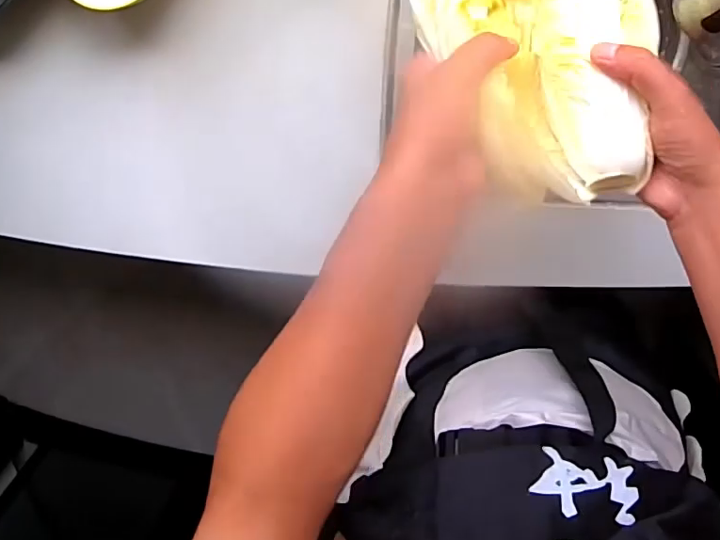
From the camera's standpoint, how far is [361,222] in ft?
1.119

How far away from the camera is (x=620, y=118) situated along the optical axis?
0.318 m

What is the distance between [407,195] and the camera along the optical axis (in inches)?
13.06

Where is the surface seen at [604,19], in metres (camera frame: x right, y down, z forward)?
(0.152, -0.158, 0.318)

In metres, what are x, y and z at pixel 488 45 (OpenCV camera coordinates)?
(0.079, -0.141, 0.340)

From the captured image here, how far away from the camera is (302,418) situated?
0.333 metres

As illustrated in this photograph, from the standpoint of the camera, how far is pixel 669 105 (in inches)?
11.52

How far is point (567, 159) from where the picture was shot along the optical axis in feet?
1.166

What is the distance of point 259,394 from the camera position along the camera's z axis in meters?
0.347

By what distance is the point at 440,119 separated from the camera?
331mm

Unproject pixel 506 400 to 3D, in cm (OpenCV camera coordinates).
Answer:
(11.5, 10.9, 45.9)

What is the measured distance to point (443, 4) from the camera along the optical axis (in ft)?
1.125
